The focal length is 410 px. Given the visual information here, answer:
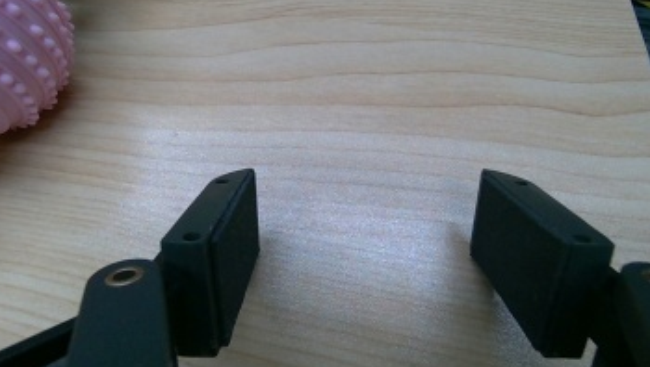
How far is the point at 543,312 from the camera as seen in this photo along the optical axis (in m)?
0.066

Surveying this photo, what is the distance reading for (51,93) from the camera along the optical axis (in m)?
0.117

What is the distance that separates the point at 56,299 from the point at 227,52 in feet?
0.300

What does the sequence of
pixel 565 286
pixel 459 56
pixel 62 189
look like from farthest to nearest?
pixel 459 56, pixel 62 189, pixel 565 286

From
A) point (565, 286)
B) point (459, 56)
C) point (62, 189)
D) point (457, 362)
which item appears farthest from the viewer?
point (459, 56)

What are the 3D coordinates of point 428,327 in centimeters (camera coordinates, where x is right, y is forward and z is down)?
(2.5, 9.5, 3.4)

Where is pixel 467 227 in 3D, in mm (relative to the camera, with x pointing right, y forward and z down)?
(38, 107, 12)

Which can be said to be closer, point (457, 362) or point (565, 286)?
point (565, 286)

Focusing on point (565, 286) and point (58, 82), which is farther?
point (58, 82)

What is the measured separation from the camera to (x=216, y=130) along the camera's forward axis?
0.125m

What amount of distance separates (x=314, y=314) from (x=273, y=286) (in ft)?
0.041

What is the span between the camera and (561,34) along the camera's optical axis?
0.142 m

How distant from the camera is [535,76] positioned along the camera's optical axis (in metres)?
0.133

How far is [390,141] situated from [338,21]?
5.7 cm

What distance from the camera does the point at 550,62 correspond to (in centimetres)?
13.6

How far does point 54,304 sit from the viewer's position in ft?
0.329

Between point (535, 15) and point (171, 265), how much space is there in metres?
0.153

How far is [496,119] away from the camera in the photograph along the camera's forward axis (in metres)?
0.124

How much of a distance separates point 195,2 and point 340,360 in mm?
139

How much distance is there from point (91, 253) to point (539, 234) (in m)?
0.106

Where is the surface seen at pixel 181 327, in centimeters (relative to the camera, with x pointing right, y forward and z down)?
(-2.3, 6.5, 2.3)

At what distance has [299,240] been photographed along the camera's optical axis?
0.107 m

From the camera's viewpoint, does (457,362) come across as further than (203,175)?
No
